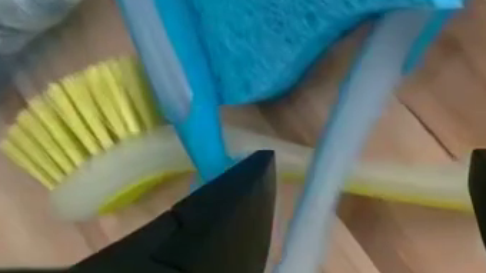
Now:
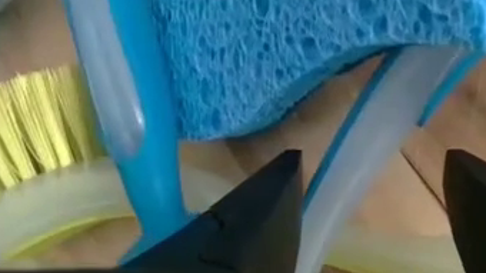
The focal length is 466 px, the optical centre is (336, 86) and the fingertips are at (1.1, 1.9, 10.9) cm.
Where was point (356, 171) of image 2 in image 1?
[359, 117]
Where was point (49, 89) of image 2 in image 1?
[115, 75]
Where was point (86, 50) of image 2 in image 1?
[141, 42]
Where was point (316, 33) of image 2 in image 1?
[316, 9]
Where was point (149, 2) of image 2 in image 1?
out of view
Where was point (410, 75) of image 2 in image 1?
[395, 32]
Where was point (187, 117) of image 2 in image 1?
[225, 88]
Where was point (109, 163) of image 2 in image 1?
[169, 129]
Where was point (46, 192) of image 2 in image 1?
[120, 156]
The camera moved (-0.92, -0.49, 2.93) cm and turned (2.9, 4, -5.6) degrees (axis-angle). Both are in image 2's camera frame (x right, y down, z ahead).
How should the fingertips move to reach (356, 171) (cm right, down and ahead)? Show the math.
In image 1: (359, 117)
Lens distortion: small
Without the rotation = (359, 117) rotated by (-2.9, -4, 5.6) degrees = (322, 141)
Shift in x = 322 - 356 = -34 px
Pixels from centre = 322 - 336 = -14 px
Depth = (focal length * move right - pixels from centre * move ahead) / shift = (466 * (-0.92) - (-14) * 2.93) / (-34) = (-428.72 - (-41.02)) / (-34) = -387.7 / (-34) = 11.4 cm
Right of the camera = (x - centre x) * depth / focal length = (356 - 336) * 11.4 / 466 = 0.5 cm
Down from the camera = (y - centre y) * depth / focal length = (171 - 86) * 11.4 / 466 = 2.1 cm
Offset = (right, down, depth) - fingertips = (0.5, 2.1, 11.4) - (1.1, 1.9, 10.9) = (-0.6, 0.2, 0.5) cm
Would the fingertips close on that exact spot? yes
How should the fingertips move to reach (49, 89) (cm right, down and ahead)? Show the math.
In image 1: (115, 75)
Lens distortion: small
Without the rotation = (115, 75) rotated by (-2.9, -4, 5.6) degrees = (75, 75)
Shift in x = 75 - 49 = 26 px
Pixels from centre = 75 - 336 = -261 px
Depth = (focal length * move right - pixels from centre * move ahead) / shift = (466 * (-0.92) - (-261) * 2.93) / 26 = (-428.72 - (-764.73)) / 26 = 336.01 / 26 = 12.9 cm
Right of the camera = (x - centre x) * depth / focal length = (49 - 336) * 12.9 / 466 = -7.9 cm
Down from the camera = (y - centre y) * depth / focal length = (89 - 86) * 12.9 / 466 = 0.1 cm
Offset = (right, down, depth) - fingertips = (-7.9, 0.1, 12.9) - (1.1, 1.9, 10.9) = (-9.0, -1.8, 2.0) cm
Would the fingertips close on that exact spot? no
